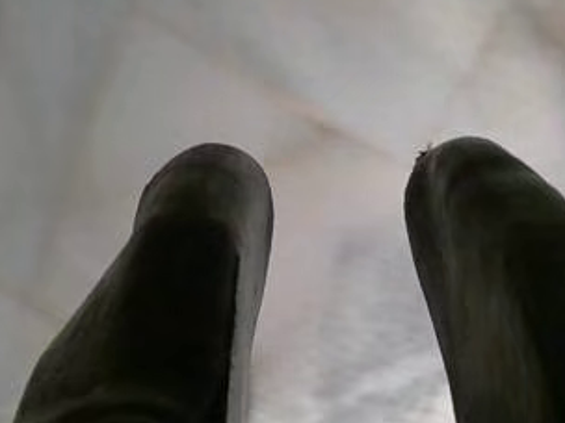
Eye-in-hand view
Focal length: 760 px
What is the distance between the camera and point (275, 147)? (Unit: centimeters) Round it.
62 centimeters.
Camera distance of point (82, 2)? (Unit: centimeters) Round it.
62 centimeters.
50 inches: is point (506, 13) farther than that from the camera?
No.
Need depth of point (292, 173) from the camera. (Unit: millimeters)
618 millimeters.
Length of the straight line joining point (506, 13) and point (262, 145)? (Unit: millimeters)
225 millimeters.
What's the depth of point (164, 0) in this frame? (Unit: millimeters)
618 millimeters.
